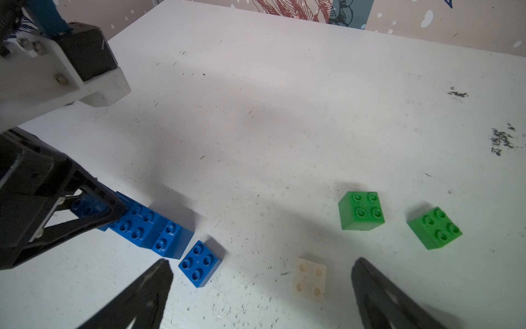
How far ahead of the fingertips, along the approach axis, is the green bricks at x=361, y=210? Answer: 9.1 cm
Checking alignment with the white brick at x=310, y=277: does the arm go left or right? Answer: Right
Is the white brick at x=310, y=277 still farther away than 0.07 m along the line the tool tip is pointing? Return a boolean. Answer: False
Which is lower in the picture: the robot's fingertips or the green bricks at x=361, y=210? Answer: The robot's fingertips
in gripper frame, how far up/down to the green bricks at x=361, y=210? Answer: 4.1 cm down
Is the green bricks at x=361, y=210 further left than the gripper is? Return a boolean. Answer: False
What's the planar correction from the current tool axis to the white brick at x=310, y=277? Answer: 4.8 cm right; 9.1 cm down
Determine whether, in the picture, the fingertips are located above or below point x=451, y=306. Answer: Above
